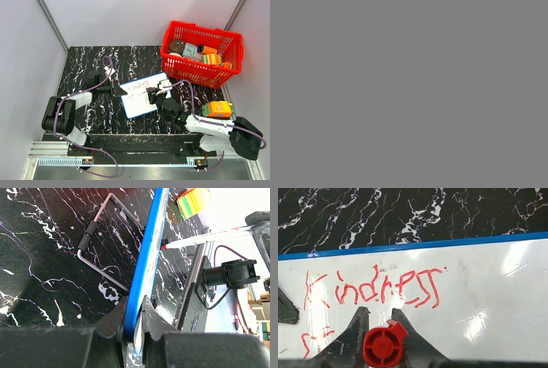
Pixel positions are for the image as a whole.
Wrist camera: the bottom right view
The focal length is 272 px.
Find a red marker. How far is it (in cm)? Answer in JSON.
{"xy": [384, 346], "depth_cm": 9.0}
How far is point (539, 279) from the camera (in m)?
0.222
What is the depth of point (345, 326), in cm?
25.5
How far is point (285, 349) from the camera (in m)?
0.268
